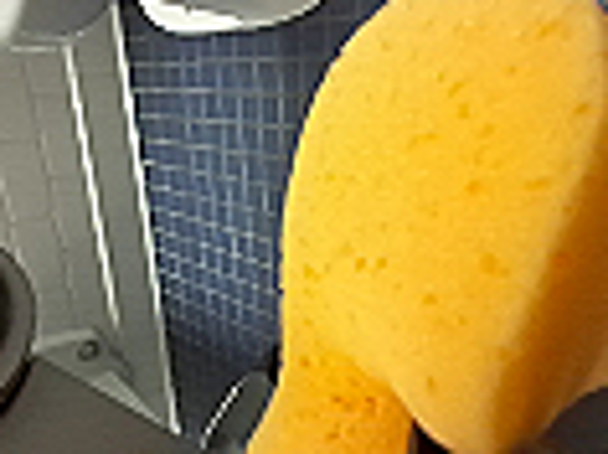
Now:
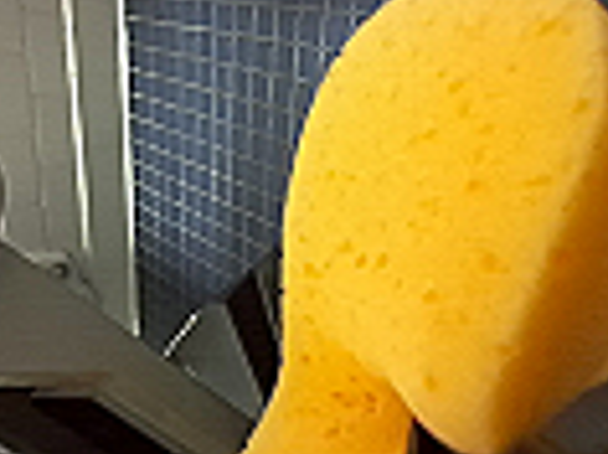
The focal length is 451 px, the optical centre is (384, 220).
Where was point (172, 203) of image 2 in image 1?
[194, 265]
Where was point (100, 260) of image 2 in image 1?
[129, 332]
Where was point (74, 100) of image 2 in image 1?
[89, 177]
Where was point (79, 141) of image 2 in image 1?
[98, 216]
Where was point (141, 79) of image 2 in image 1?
[151, 147]
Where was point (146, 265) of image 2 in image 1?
[175, 331]
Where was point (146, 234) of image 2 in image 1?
[174, 301]
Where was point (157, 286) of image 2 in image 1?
[188, 351]
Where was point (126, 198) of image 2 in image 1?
[149, 267]
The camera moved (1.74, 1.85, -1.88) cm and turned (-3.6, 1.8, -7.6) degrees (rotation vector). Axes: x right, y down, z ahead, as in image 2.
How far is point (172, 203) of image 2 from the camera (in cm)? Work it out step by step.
In image 1: (194, 265)
Lens distortion: small
Corrected for the turn = (194, 265) rotated by (3.6, -1.8, 7.6) degrees = (175, 210)
Disparity in y = 210 - 203 = 7 px, too small to triangulate
Depth by eye ~ 101.7 cm
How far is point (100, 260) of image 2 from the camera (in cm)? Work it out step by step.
In image 1: (129, 332)
Lens distortion: small
Corrected for the turn = (129, 332) rotated by (3.6, -1.8, 7.6) degrees = (102, 269)
Disparity in y = 269 - 260 = 9 px, too small to triangulate
Depth by eye ~ 111.7 cm
